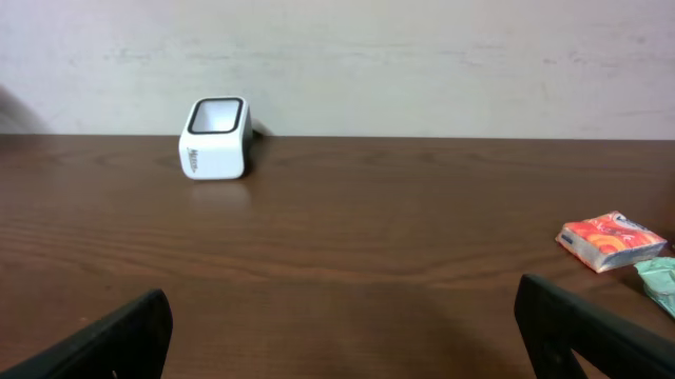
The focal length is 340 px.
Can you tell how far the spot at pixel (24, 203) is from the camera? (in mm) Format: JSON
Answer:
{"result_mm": 447}
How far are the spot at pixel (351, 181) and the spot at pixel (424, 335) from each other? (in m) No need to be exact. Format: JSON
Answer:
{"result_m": 0.25}
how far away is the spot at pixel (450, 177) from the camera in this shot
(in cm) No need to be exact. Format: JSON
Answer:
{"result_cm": 48}
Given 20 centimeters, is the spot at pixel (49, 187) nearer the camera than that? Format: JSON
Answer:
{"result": false}
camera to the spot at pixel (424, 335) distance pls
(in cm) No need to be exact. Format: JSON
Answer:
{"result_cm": 27}
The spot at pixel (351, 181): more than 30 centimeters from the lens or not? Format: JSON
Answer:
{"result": true}
